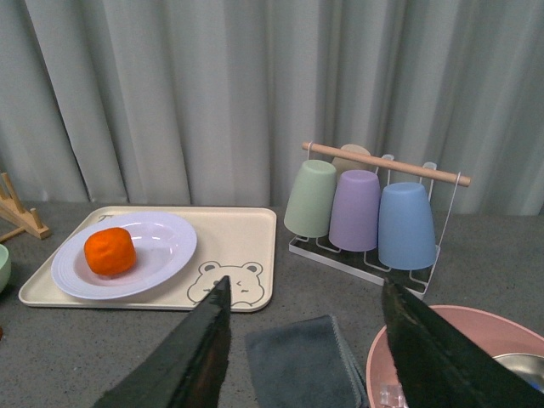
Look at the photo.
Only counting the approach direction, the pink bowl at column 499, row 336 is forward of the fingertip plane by 0.153 m.
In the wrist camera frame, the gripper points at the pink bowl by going down.
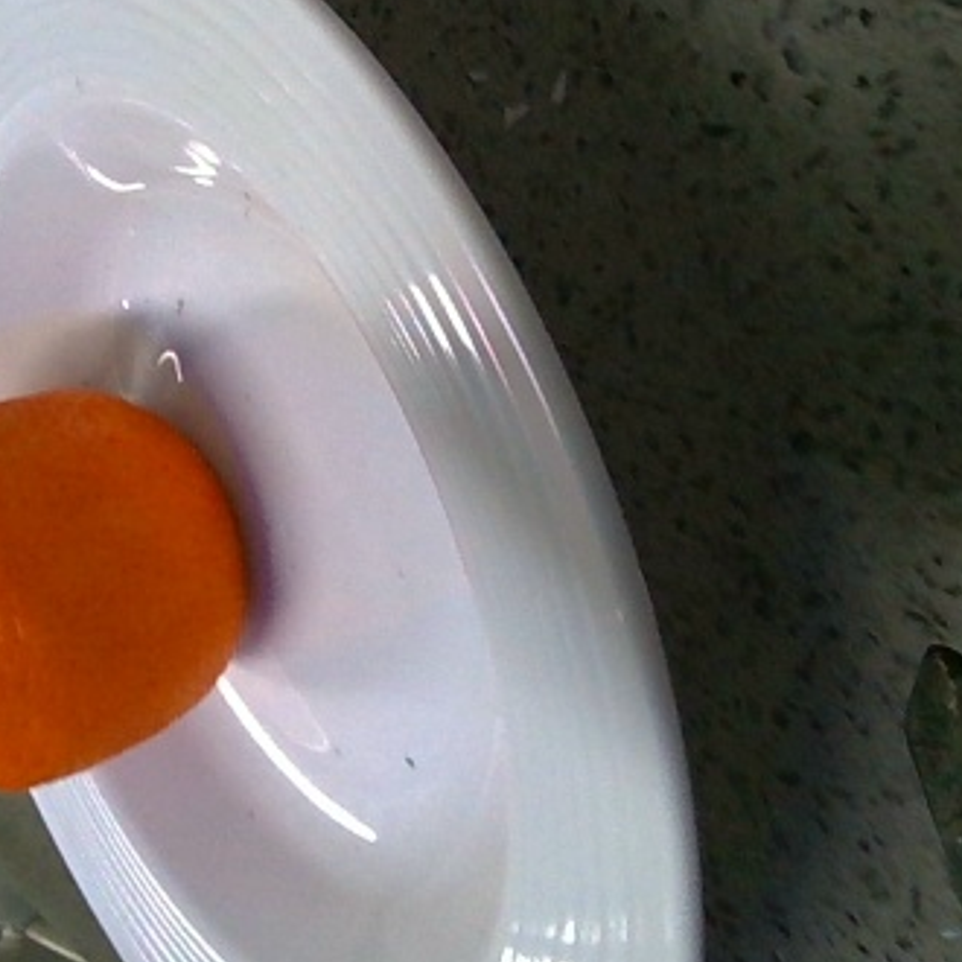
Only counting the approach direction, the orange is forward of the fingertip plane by 0.078 m.
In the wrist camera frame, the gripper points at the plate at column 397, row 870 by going down.
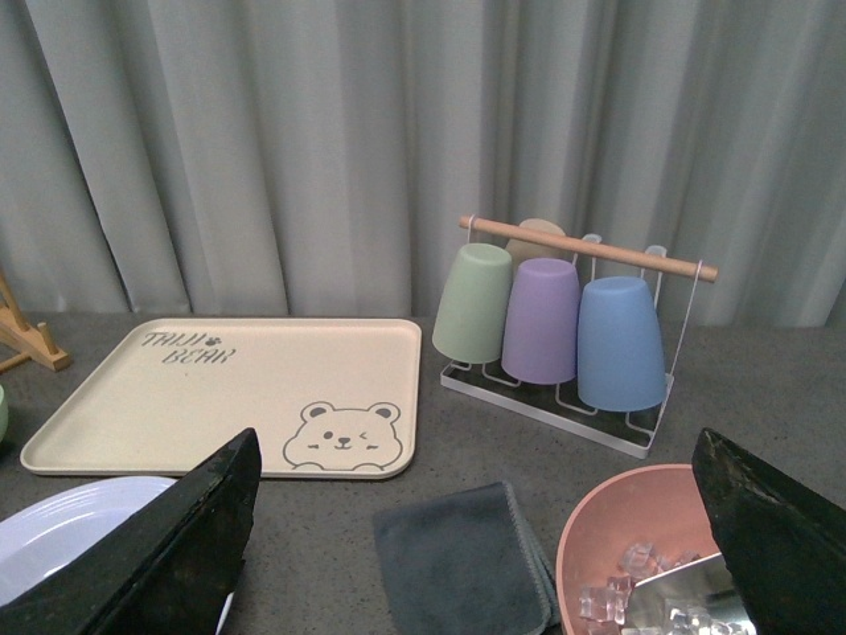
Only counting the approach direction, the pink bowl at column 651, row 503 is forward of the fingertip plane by 0.174 m.
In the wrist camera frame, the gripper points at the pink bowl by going down.
